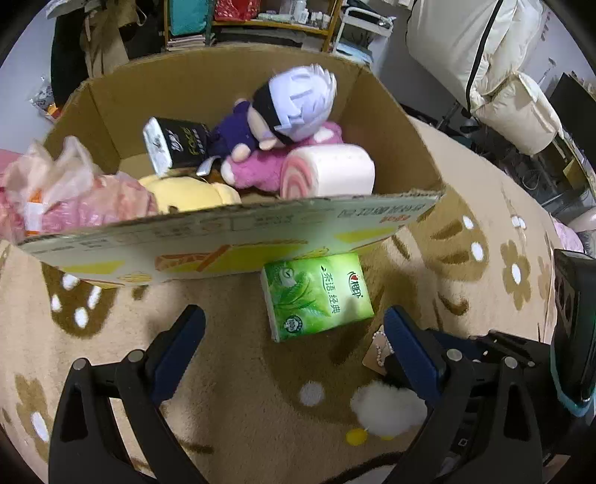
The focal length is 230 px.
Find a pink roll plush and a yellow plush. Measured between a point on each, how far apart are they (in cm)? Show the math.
Pink roll plush: pixel (327, 175), depth ≈ 13.2 cm
Yellow plush: pixel (186, 193), depth ≈ 14.1 cm
Difference across the image ≈ 9.4 cm
Depth difference = 14.1 - 13.2 = 0.9 cm
Straight-line distance = sqrt(difference across the image^2 + depth difference^2) = sqrt(9.4^2 + 0.9^2) = 9.4 cm
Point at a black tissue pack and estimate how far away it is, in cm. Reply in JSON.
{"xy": [175, 145], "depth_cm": 13.8}
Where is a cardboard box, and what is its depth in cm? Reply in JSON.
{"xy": [231, 238], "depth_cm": 10.1}
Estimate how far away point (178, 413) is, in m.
0.121
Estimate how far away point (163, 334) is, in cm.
7.8
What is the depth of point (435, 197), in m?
0.107
